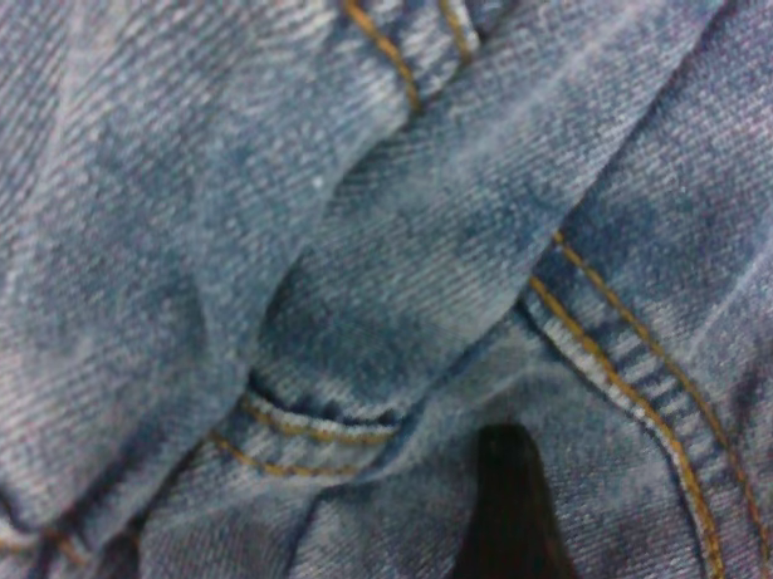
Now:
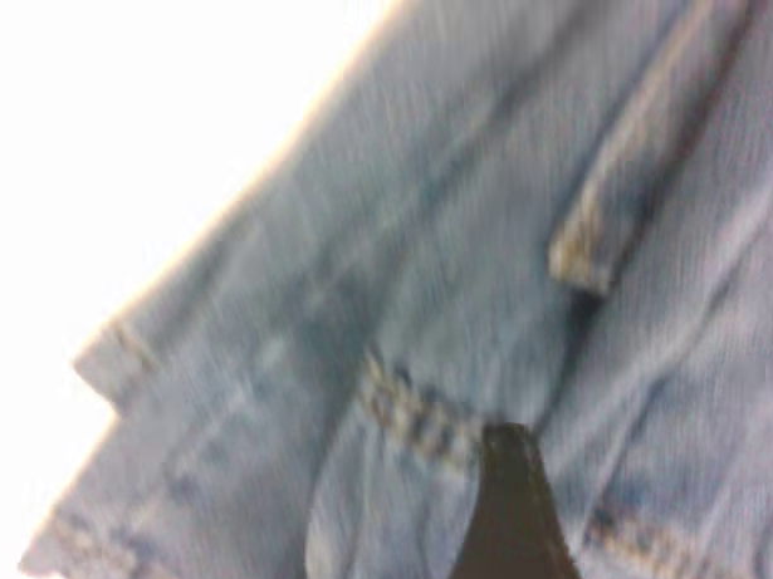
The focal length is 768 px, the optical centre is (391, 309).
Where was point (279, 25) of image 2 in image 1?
out of view
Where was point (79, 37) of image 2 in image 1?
out of view
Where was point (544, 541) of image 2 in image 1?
on the gripper
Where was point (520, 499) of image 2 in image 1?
on the gripper
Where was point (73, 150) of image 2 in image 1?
out of view
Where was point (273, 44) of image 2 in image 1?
out of view
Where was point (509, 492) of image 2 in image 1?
on the gripper
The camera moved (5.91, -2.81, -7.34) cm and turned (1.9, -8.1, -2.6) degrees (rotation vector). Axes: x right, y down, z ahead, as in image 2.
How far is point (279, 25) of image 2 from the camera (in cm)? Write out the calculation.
Same point in image 1: out of view, so can't triangulate
Depth ≈ 17.5 cm
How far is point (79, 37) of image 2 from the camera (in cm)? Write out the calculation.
Same point in image 1: out of view, so can't triangulate
Depth ≈ 17.8 cm
